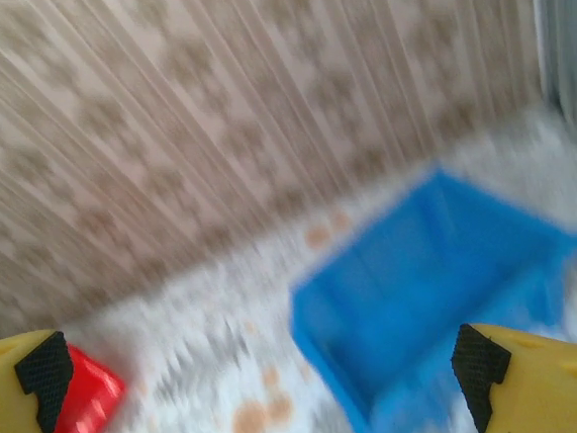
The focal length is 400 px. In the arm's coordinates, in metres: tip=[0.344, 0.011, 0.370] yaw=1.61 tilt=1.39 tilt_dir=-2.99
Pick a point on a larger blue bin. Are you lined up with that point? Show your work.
Larger blue bin: at (425, 286)
Where the gripper would land if lowered straight down: below the picture
Gap right in the picture ≈ 0.029 m
Gap up in the picture ≈ 0.241 m
Picture right, in the arm's axes = (cos(yaw), sin(yaw)) = (cos(1.61), sin(1.61)) = (-0.039, 0.999)
Picture up, in the arm's axes = (-sin(yaw), cos(yaw)) = (-0.999, -0.039)
Move = gap right * picture right + gap up * picture up = 0.029 * (-0.039, 0.999) + 0.241 * (-0.999, -0.039) = (-0.242, 0.020) m
Goal = tip + move = (0.344, 0.011) + (-0.242, 0.020) = (0.102, 0.031) m
Distance to move = sqrt((-0.242)^2 + 0.020^2) = 0.243 m
Lined up (within 0.02 m)? 0.243 >= 0.02, so no
